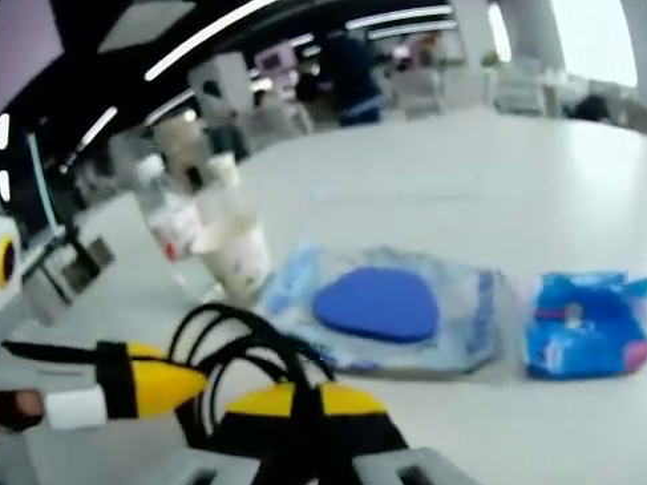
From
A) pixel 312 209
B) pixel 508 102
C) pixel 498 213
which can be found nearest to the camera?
pixel 498 213

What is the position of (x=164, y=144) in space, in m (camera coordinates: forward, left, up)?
(4.184, 2.761, 1.788)

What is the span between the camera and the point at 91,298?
42.3 centimetres

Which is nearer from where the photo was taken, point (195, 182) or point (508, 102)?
point (508, 102)

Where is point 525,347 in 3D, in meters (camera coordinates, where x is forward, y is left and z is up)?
(0.148, -0.142, -0.069)

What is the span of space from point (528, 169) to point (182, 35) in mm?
4571

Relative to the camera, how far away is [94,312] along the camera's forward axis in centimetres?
36.8

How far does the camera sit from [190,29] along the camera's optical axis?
2893mm

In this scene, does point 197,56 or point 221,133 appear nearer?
point 221,133

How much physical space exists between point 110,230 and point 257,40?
423.7 cm

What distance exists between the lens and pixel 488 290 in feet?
0.646

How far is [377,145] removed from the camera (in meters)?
0.678

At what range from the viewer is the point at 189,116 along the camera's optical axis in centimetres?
403.2

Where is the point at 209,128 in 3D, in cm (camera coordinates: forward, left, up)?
(317.9, 142.4, 148.4)

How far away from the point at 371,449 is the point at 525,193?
1.336ft

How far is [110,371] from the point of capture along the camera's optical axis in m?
0.103

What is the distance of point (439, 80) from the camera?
7.748 feet

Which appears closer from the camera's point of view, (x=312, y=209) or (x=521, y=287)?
(x=521, y=287)

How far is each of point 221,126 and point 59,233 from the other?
10.162ft

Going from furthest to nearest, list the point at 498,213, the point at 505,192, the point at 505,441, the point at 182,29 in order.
1. the point at 182,29
2. the point at 505,192
3. the point at 498,213
4. the point at 505,441

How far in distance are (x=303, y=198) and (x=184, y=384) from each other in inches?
15.96

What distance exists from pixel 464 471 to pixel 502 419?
1.63 inches

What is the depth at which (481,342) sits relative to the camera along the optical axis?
0.527 feet
